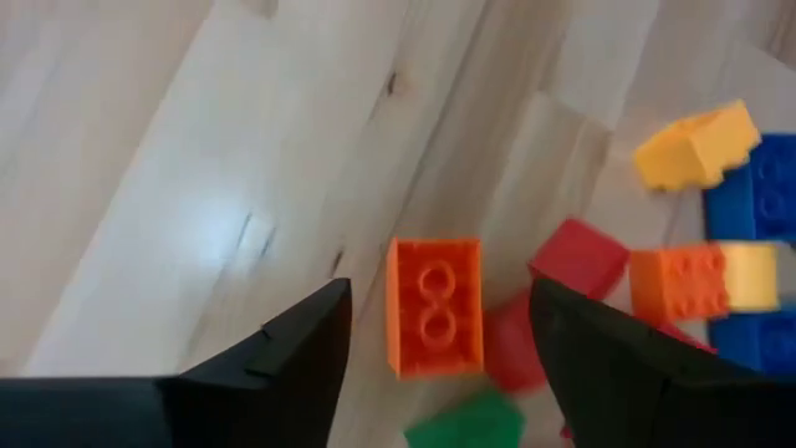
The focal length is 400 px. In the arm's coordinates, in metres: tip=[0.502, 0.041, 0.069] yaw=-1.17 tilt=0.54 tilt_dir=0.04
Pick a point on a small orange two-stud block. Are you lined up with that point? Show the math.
Small orange two-stud block: pixel (434, 305)
Where the gripper would land: (412, 296)
Offset right in the image ≈ 0.008 m
Offset up in the image ≈ -0.004 m
Image right, in the arm's axes = (cos(yaw), sin(yaw)) = (cos(-1.17), sin(-1.17)) = (0.390, -0.921)
Image up, in the arm's axes = (-sin(yaw), cos(yaw)) = (0.921, 0.390)
Move = offset right * image right + offset up * image up = 0.008 * (0.390, -0.921) + (-0.004) * (0.921, 0.390) = (-0.001, -0.009) m
New position = tip + move = (0.502, 0.041) + (-0.001, -0.009) = (0.501, 0.032) m
Length of the move = sqrt((-0.001)^2 + (-0.009)^2) = 0.009 m
Lined up (within 0.02 m)? 0.009 < 0.02, so yes
